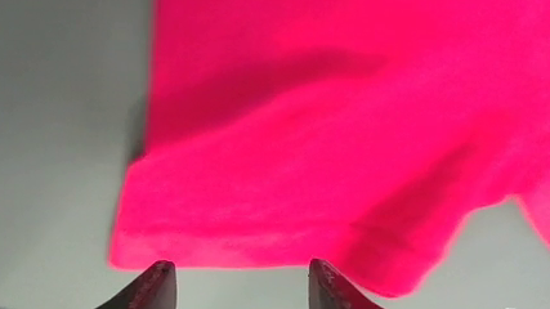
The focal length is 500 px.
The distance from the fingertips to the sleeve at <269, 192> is 57 mm.
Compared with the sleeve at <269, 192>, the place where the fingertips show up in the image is lower.
